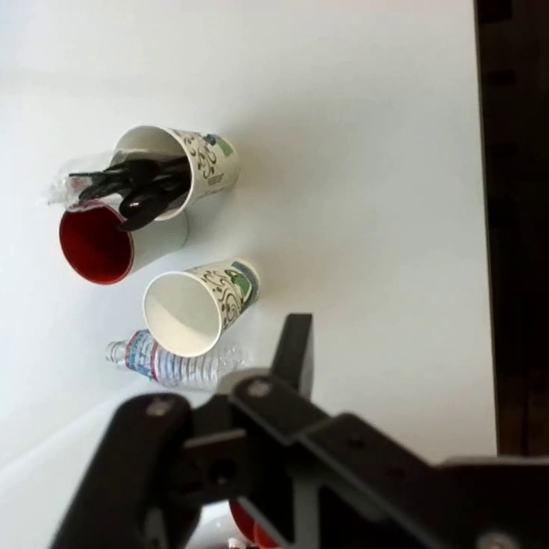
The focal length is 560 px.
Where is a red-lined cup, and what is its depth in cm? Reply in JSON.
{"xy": [105, 252], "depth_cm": 58.6}
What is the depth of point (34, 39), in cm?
64.3
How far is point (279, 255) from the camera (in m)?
0.618
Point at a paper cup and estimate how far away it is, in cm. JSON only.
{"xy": [197, 298], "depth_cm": 57.2}
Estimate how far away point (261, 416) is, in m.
0.107
